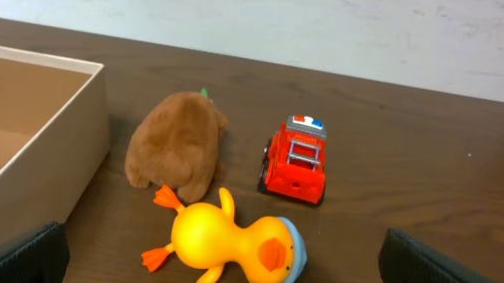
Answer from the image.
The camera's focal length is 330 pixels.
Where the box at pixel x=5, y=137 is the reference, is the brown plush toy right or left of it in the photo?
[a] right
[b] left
a
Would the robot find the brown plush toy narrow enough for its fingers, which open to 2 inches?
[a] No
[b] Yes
a
